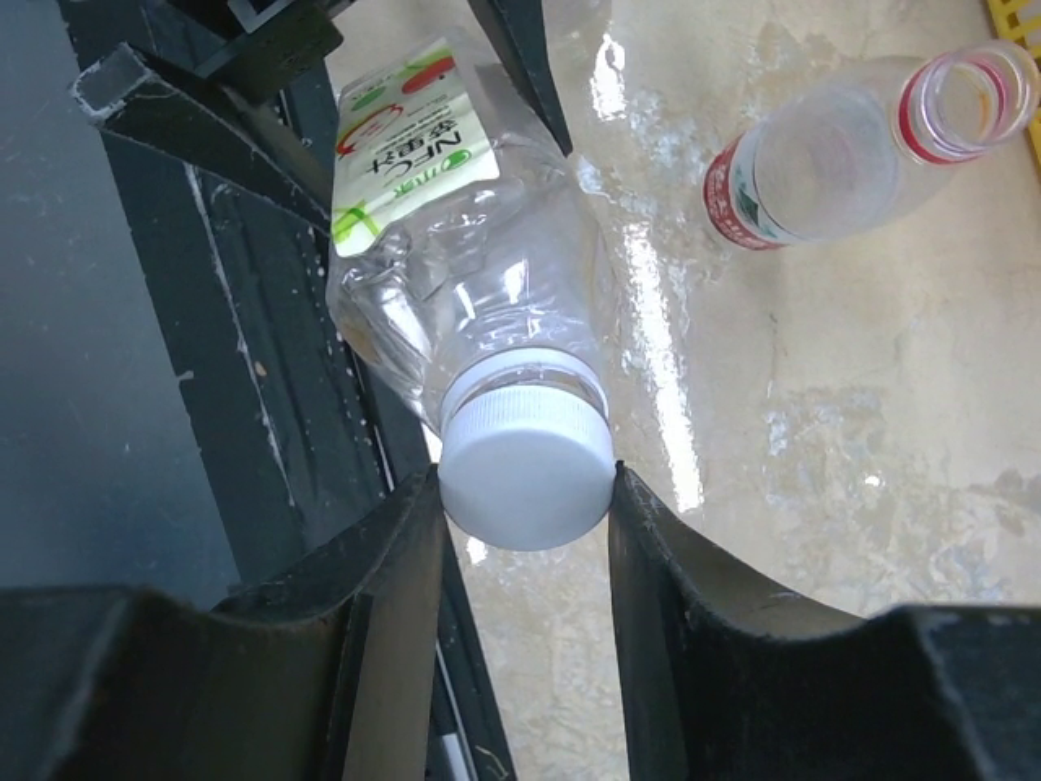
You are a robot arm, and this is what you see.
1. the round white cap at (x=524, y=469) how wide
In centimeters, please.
4 cm
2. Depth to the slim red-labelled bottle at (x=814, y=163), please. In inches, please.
9 in
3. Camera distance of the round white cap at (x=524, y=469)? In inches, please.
5 in
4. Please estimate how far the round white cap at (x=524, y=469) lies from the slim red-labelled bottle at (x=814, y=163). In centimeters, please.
18 cm
